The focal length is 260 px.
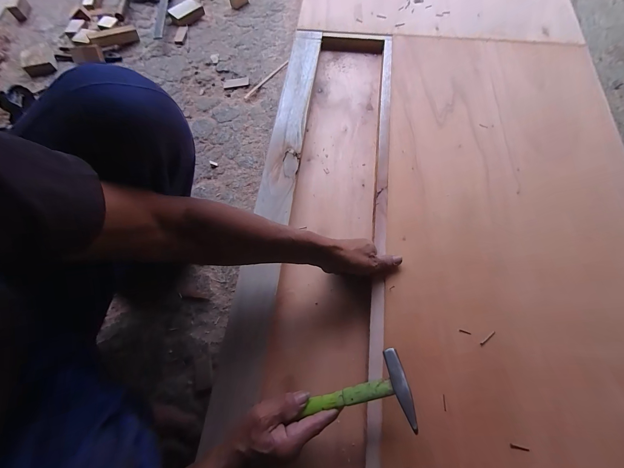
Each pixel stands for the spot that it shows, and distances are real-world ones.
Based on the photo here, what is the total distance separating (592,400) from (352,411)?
339 mm

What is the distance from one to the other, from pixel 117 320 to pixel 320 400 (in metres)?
0.45

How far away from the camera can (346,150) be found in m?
0.60

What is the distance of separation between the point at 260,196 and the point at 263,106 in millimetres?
364

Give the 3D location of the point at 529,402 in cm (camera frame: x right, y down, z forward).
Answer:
(31.6, 24.4, 38.2)

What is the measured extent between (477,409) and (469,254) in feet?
0.77

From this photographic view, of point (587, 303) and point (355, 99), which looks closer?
point (587, 303)

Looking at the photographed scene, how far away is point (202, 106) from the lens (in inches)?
29.86

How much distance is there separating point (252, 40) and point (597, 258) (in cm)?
103.6

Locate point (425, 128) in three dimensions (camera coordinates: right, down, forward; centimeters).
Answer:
(24.7, -22.9, 57.3)

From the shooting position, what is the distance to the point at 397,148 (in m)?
0.56

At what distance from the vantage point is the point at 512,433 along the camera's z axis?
1.210 ft

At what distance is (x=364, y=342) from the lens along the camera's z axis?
16.99 inches

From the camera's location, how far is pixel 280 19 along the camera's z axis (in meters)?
0.89

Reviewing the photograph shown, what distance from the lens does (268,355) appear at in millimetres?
443

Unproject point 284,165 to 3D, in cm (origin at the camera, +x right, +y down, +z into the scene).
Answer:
(-5.8, -14.4, 55.4)

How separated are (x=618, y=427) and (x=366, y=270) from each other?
0.39 metres

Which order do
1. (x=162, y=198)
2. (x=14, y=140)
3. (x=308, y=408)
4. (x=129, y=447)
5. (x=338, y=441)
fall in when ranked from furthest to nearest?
1. (x=338, y=441)
2. (x=308, y=408)
3. (x=162, y=198)
4. (x=129, y=447)
5. (x=14, y=140)

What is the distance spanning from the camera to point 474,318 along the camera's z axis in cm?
42.5

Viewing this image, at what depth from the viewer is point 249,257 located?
367 mm

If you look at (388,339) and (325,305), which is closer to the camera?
(388,339)

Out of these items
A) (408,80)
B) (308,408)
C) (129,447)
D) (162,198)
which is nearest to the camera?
(129,447)

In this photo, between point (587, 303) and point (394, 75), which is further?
point (394, 75)
